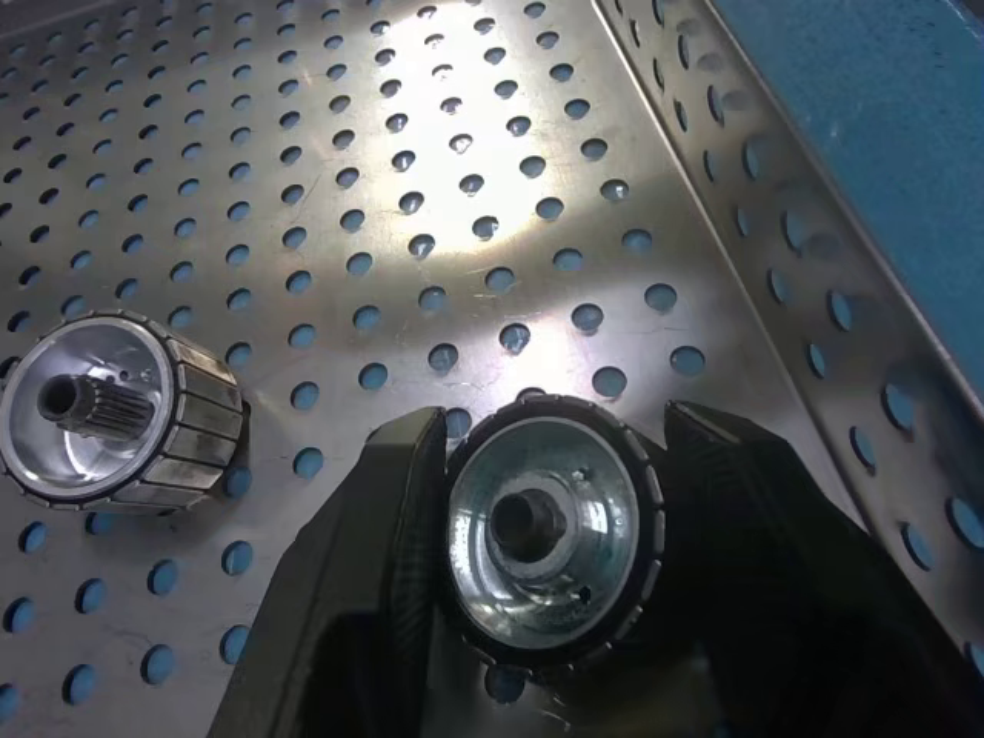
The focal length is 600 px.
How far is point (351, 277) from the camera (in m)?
0.13
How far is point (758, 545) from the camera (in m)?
0.07
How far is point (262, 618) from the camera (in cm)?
6.2
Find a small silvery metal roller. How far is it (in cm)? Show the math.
Position in the image: (552, 531)
Edge pixels: (555, 395), (555, 672)
Apparent size = 672 - 395 = 277 px
Actual size ≈ 4.3 cm
Distance = focal length * actual size / apparent size = 600 * 4.3 / 277 = 9.3 cm
